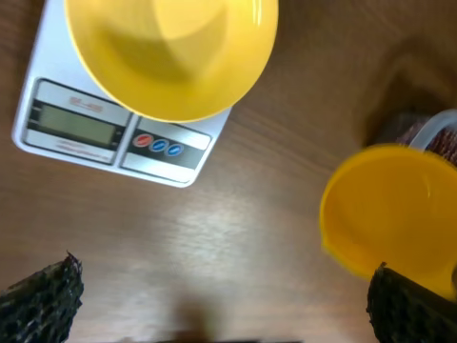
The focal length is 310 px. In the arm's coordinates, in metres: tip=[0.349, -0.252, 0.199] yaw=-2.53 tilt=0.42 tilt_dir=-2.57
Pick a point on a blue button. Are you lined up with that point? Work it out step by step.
Blue button: at (175, 149)
Spot straight below the gripper: (133, 116)
Offset right in the picture ≈ 0.032 m
Offset up in the picture ≈ -0.035 m
Picture right, in the arm's axes = (cos(yaw), sin(yaw)) = (cos(-2.53), sin(-2.53)) = (-0.819, -0.574)
Picture up, in the arm's axes = (-sin(yaw), cos(yaw)) = (0.574, -0.819)
Move = offset right × picture right + offset up × picture up = 0.032 × (-0.819, -0.574) + (-0.035) × (0.574, -0.819) = (-0.046, 0.010) m
Goal = tip + move = (0.349, -0.252) + (-0.046, 0.010) = (0.303, -0.242) m
Distance to move = √((-0.046)² + 0.010²) = 0.047 m
Lined up (within 0.02 m)? 0.047 ≥ 0.02, so no
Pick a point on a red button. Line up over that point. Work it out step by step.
Red button: at (144, 139)
Spot straight below the gripper: (133, 116)
Offset right in the picture ≈ 0.006 m
Offset up in the picture ≈ -0.021 m
Picture right, in the arm's axes = (cos(yaw), sin(yaw)) = (cos(-2.53), sin(-2.53)) = (-0.819, -0.574)
Picture up, in the arm's axes = (-sin(yaw), cos(yaw)) = (0.574, -0.819)
Move = offset right × picture right + offset up × picture up = 0.006 × (-0.819, -0.574) + (-0.021) × (0.574, -0.819) = (-0.017, 0.014) m
Goal = tip + move = (0.349, -0.252) + (-0.017, 0.014) = (0.332, -0.238) m
Distance to move = √((-0.017)² + 0.014²) = 0.022 m
Lined up to begin with (within 0.02 m)? 0.022 ≥ 0.02, so no
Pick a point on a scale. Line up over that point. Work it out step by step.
Scale: at (75, 129)
Spot straight below the gripper: (133, 116)
Offset right in the picture ≈ -0.045 m
Offset up in the picture ≈ -0.006 m
Picture right, in the arm's axes = (cos(yaw), sin(yaw)) = (cos(-2.53), sin(-2.53)) = (-0.819, -0.574)
Picture up, in the arm's axes = (-sin(yaw), cos(yaw)) = (0.574, -0.819)
Move = offset right × picture right + offset up × picture up = -0.045 × (-0.819, -0.574) + (-0.006) × (0.574, -0.819) = (0.033, 0.031) m
Goal = tip + move = (0.349, -0.252) + (0.033, 0.031) = (0.382, -0.221) m
Distance to move = √(0.033² + 0.031²) = 0.045 m
Lined up to begin with (within 0.02 m)? 0.045 ≥ 0.02, so no
